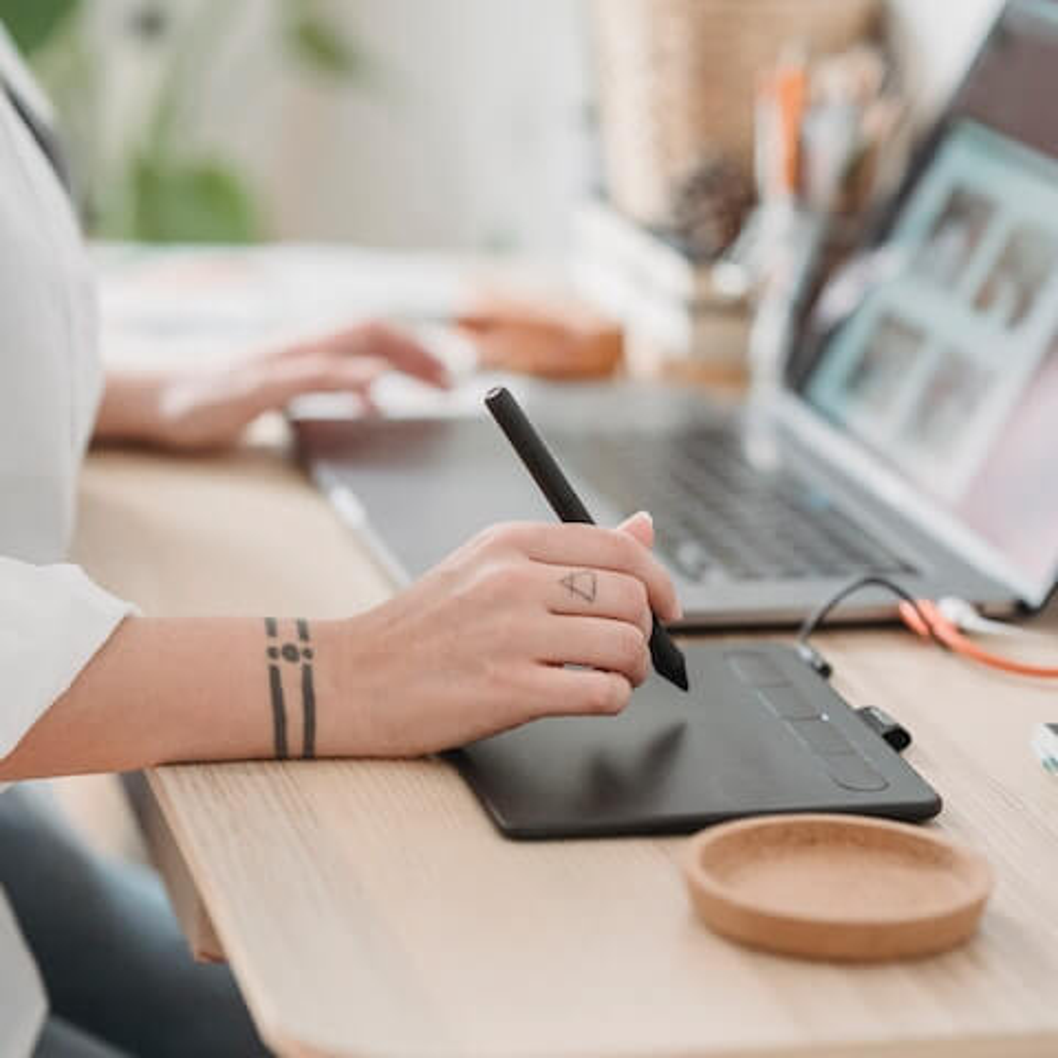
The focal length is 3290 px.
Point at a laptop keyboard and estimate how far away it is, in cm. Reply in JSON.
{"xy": [726, 508], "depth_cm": 162.3}
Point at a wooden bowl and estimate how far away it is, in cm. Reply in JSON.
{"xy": [836, 887], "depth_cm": 118.3}
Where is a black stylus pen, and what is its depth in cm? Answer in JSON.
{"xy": [571, 510], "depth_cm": 132.5}
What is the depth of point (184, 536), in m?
1.56
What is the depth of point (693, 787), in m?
1.26
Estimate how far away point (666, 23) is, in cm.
205.6
